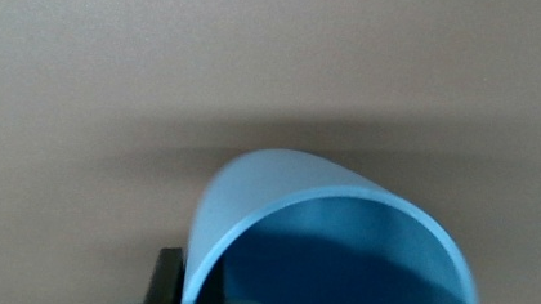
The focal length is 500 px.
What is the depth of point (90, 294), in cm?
24.3
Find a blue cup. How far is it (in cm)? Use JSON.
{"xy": [313, 240], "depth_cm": 21.0}
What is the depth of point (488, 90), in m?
0.233
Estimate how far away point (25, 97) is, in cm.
22.9
